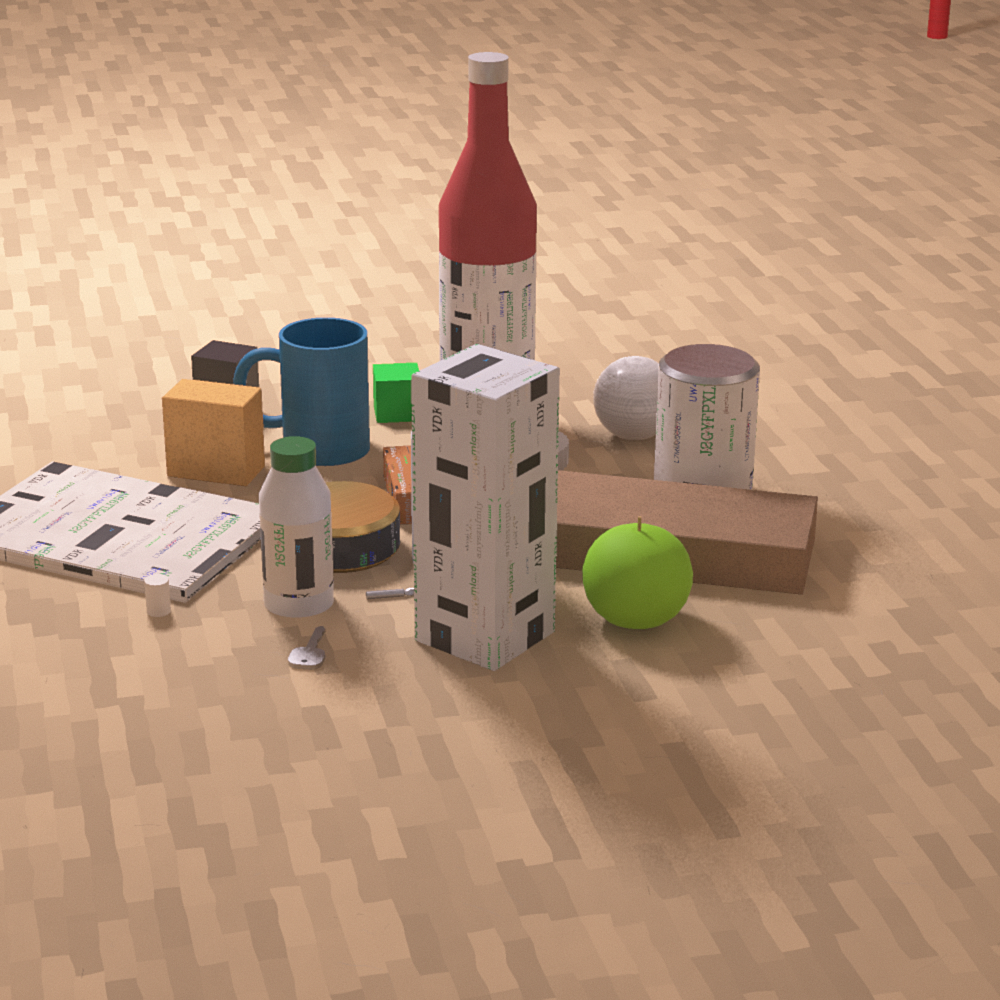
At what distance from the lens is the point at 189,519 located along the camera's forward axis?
5.127 ft

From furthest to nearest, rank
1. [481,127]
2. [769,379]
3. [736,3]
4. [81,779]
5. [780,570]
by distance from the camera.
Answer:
[736,3]
[769,379]
[481,127]
[780,570]
[81,779]

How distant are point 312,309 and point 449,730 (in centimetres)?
74.3

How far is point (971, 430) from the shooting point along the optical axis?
1.742 m

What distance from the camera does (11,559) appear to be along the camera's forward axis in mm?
1521

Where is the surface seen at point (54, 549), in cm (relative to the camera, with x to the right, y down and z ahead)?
(-31.3, 3.5, 151.8)

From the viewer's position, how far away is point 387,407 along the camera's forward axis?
1.743 meters

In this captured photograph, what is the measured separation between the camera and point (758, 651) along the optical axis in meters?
1.415

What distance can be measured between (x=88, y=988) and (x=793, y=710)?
48.0 cm

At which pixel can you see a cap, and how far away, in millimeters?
(157, 595), 1446 millimeters

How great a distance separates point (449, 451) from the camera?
4.414 ft

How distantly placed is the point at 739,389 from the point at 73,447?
530 millimetres

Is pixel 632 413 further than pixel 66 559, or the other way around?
pixel 632 413

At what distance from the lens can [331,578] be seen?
1.461 metres

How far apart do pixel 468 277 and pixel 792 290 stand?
48.7 cm

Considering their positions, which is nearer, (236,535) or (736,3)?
(236,535)

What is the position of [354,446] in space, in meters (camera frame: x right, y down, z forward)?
(-0.113, -0.042, 1.675)

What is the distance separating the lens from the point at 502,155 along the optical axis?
163.0 cm
